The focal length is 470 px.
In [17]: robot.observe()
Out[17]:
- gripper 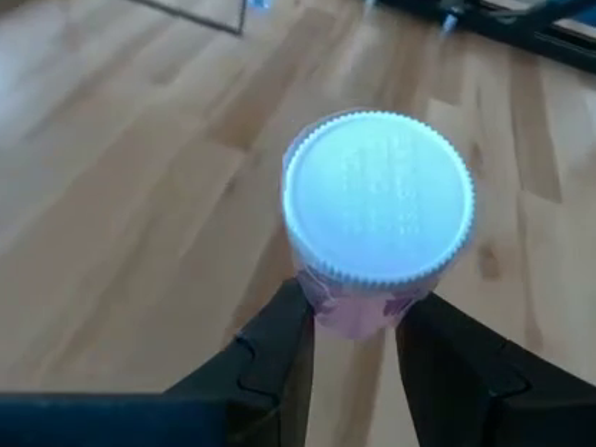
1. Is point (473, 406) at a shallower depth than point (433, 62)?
yes
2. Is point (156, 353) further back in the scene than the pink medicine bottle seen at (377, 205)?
yes
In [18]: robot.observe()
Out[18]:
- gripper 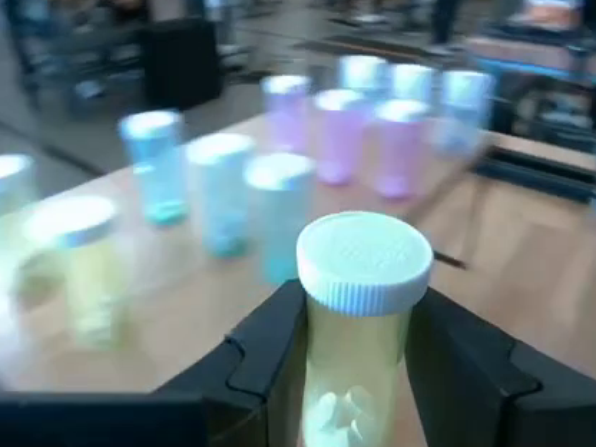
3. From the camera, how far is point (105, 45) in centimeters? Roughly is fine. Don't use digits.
three hundred twenty-three centimetres
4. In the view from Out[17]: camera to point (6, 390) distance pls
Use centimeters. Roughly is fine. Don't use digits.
twenty-two centimetres
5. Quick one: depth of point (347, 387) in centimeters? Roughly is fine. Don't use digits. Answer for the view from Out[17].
twenty-five centimetres
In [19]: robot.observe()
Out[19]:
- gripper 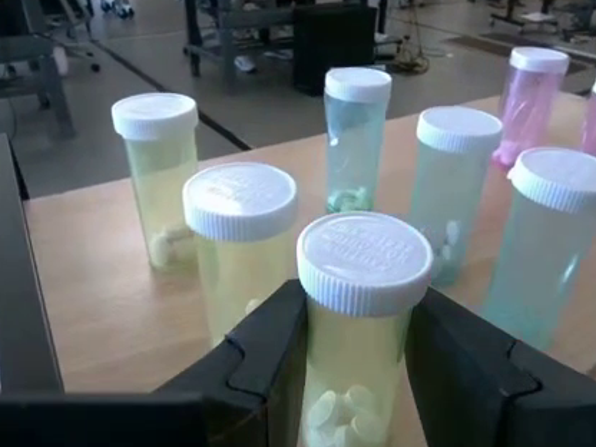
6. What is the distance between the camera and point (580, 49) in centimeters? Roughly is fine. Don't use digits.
three hundred eighty-seven centimetres
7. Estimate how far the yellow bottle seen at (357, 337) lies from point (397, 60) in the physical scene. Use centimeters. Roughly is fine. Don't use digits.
three hundred ninety-four centimetres
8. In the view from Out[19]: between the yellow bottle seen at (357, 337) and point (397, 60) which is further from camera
point (397, 60)
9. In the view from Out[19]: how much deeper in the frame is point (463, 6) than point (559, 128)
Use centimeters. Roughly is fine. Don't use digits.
four hundred sixty-eight centimetres
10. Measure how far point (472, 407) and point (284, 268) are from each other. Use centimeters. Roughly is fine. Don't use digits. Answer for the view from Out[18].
sixteen centimetres
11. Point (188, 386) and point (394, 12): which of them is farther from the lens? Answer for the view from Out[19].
point (394, 12)
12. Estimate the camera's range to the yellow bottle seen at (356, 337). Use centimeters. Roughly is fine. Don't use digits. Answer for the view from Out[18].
nine centimetres
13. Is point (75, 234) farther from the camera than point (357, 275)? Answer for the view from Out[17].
yes
